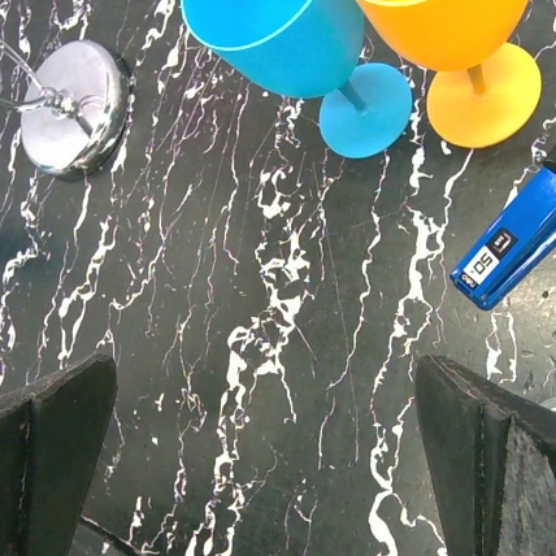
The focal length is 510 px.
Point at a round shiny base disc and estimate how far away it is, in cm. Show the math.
Position in the image: (81, 69)
Edge pixels: (56, 174), (98, 45)
Apparent size = √((98 − 56)² + (174 − 45)²) = 136 px
True size ≈ 13.6 cm
Distance = focal length × true size / apparent size = 510 × 13.6 / 136 = 51.0 cm
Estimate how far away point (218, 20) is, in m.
0.280
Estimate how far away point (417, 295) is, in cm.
35.7
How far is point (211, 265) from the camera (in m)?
0.442
